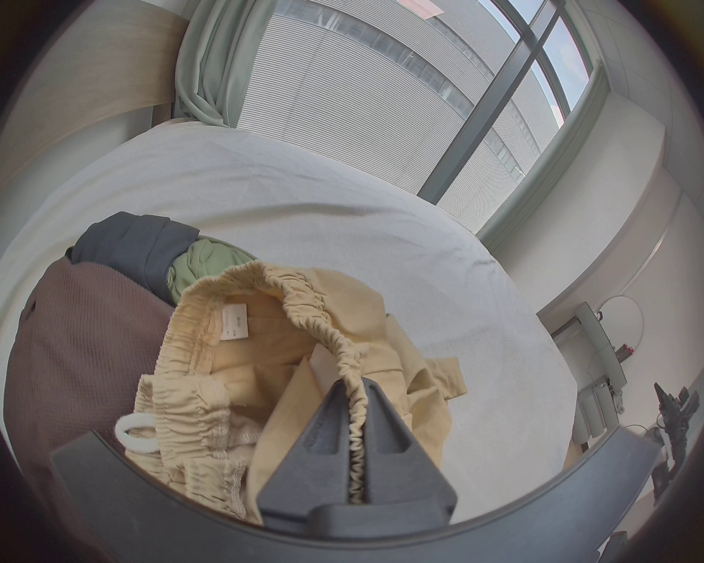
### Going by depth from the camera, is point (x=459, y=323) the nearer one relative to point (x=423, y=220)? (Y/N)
Y

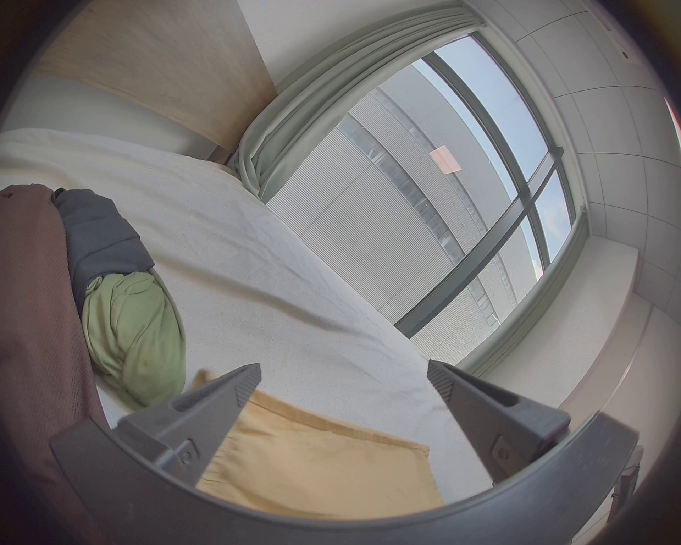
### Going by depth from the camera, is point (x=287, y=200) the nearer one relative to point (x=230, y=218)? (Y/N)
N

